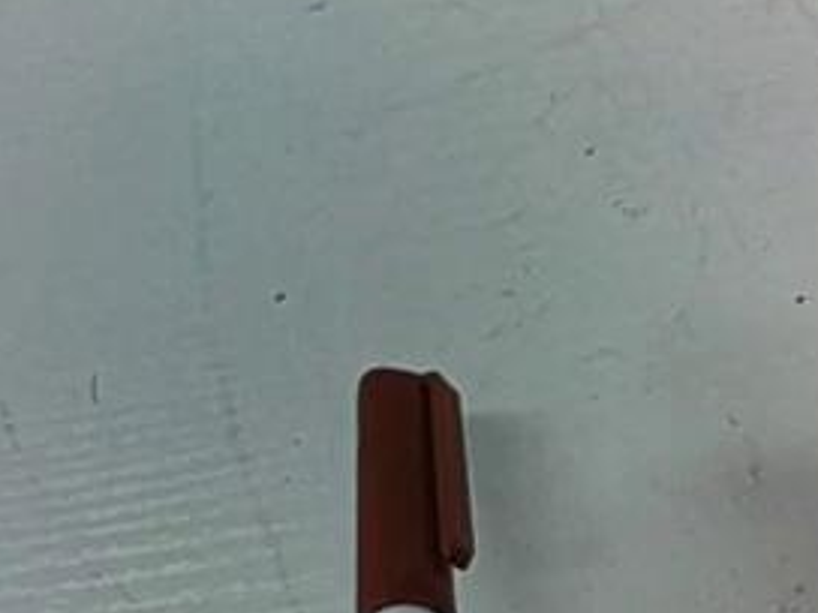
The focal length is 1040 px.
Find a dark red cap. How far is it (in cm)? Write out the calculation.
Pixel: (413, 476)
Edges: (359, 500), (467, 500)
Apparent size = 467 - 359 = 108 px
Actual size ≈ 1.3 cm
Distance = focal length * actual size / apparent size = 1040 * 1.3 / 108 = 12.5 cm
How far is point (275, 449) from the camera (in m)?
0.173
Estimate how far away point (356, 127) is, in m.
0.199
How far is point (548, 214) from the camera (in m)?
0.189
